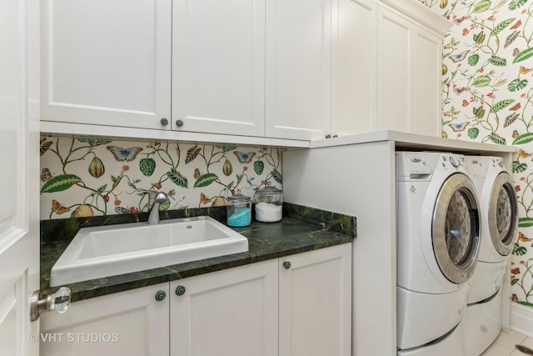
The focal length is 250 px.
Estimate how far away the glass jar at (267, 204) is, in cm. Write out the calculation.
Opposite edges: (267, 186), (267, 223)
Real span: about 24.7 cm
Span in pixels = 223 - 186 = 37 px
Depth = focal length * real span / span in pixels = 250 * 24.7 / 37 = 166.9 cm
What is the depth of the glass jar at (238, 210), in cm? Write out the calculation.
Opposite edges: (238, 193), (238, 227)
Real span: about 21.4 cm
Span in pixels = 227 - 193 = 34 px
Depth = focal length * real span / span in pixels = 250 * 21.4 / 34 = 157.4 cm
